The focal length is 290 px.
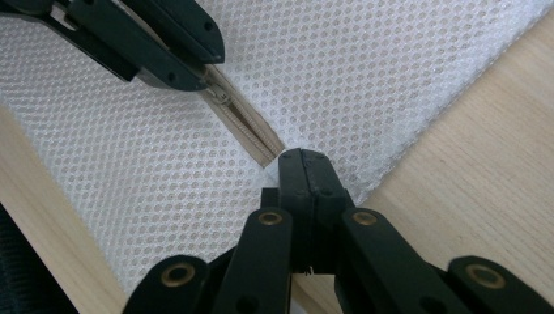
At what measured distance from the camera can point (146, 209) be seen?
0.388ft

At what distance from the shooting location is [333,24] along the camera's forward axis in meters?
0.12

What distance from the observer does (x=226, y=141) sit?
0.12m

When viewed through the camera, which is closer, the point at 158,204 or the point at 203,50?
the point at 203,50

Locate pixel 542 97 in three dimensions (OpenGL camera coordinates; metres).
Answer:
(0.099, 0.022, -0.105)

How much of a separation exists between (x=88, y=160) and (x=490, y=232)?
16.5cm

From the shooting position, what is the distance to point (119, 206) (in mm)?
120

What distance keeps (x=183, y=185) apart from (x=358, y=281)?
8.0 cm

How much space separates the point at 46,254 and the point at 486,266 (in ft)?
0.52

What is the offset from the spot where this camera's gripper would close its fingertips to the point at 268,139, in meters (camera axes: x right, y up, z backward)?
(-0.012, 0.013, -0.002)

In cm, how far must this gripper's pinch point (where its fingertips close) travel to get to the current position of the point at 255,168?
1.7

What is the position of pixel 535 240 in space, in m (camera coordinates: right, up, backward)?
(0.091, -0.029, -0.099)

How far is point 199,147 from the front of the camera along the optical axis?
0.12 meters

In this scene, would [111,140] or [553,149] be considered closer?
[553,149]

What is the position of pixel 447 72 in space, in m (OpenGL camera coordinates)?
(0.066, 0.032, -0.109)

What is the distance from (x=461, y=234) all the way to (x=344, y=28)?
0.299ft

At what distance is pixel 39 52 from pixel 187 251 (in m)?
0.12

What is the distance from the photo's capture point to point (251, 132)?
11.5 cm

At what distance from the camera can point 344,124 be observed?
11.1cm

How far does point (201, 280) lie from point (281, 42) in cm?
9.9

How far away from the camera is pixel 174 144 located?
0.12 meters

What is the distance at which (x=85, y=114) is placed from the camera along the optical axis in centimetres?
12.8

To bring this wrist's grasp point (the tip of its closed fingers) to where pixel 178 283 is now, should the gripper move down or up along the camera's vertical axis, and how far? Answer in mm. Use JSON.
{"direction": "down", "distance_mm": 17}

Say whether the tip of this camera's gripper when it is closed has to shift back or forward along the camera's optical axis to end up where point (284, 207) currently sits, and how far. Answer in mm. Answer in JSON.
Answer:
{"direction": "back", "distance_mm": 40}
